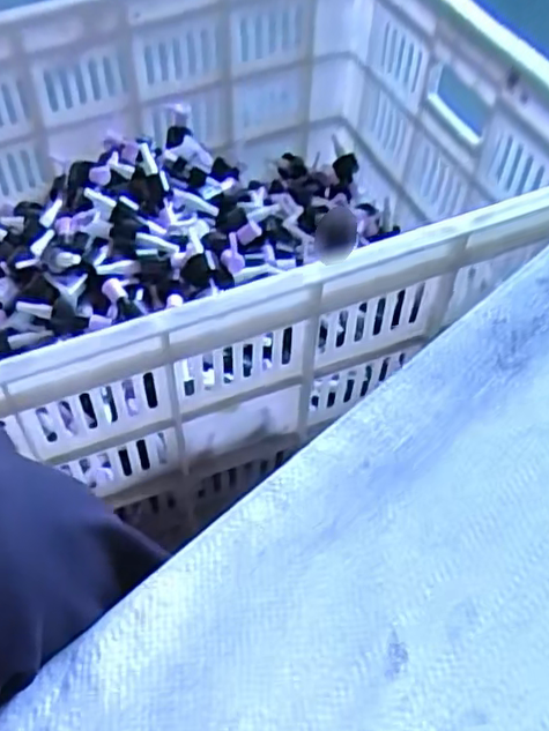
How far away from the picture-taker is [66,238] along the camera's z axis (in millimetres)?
727

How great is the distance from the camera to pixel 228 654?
32.1cm

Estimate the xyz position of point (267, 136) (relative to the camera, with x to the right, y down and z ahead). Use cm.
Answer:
(-1.3, -27.7, 95.6)

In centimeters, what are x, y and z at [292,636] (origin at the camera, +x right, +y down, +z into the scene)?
(0.9, 12.8, 32.7)

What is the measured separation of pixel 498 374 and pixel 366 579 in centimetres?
15.2

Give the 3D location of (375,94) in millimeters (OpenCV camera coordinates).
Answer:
(110, -302, 901)

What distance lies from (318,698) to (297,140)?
2.588ft

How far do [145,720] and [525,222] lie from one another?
1.436 ft

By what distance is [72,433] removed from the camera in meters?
0.543

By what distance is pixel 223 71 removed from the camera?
2.903 feet

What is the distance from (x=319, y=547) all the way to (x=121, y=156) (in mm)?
593

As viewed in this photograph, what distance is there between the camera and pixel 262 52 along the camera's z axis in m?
0.879

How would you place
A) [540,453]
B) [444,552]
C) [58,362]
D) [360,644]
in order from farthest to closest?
[58,362] > [540,453] > [444,552] > [360,644]

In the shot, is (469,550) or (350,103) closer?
(469,550)

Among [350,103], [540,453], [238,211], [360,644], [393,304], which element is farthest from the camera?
[350,103]

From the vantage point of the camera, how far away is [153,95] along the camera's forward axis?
2.845ft

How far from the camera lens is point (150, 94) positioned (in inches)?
34.21

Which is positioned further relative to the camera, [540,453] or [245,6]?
[245,6]

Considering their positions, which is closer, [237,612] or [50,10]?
[237,612]

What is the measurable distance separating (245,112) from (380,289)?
0.461 metres

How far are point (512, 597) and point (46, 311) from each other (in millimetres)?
481

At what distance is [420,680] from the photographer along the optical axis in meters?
0.315

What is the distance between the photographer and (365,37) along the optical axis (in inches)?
34.12
